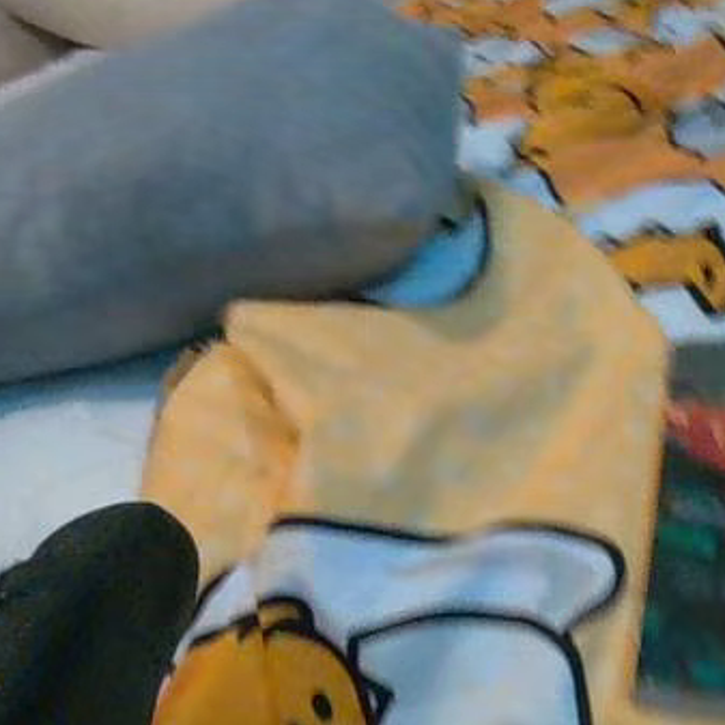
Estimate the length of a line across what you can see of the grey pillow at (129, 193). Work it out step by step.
Real size ≈ 16.8 cm
Endpoints: (90, 65), (174, 341)
Apparent size = √((174 - 90)² + (341 - 65)²) = 288 px
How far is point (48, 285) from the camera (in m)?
0.486
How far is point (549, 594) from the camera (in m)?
0.328
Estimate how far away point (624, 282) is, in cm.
46.5
